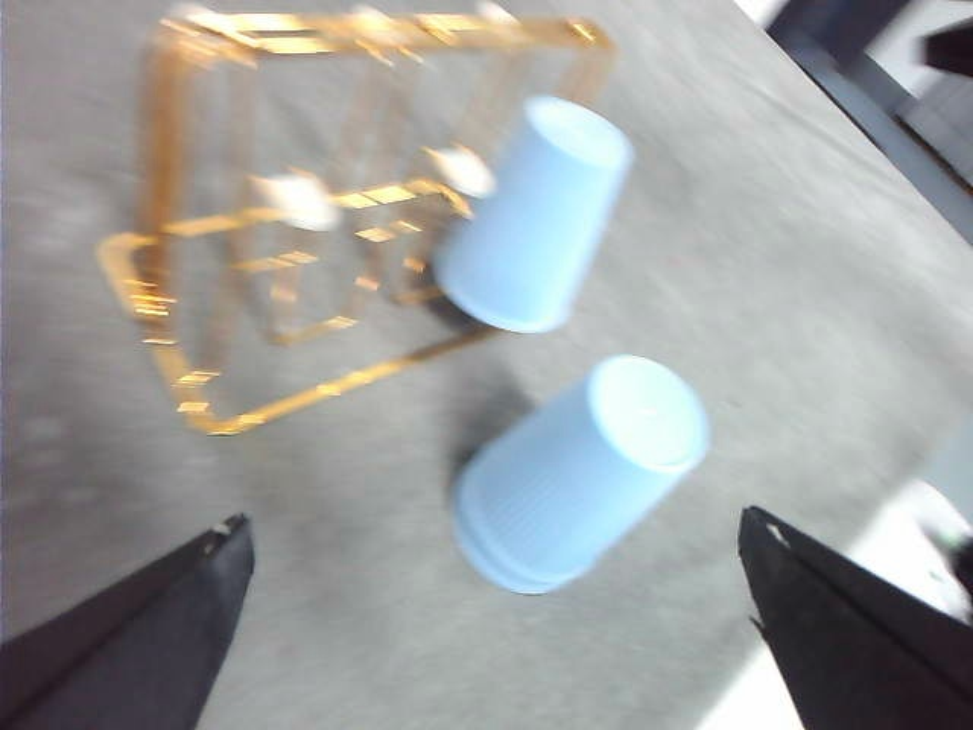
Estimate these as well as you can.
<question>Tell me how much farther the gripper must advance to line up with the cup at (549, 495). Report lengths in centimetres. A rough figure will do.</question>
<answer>about 16cm</answer>
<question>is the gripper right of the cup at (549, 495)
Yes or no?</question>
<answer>no</answer>
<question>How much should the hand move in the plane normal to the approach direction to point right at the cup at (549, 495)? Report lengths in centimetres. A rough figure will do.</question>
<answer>right by 2cm, down by 9cm</answer>
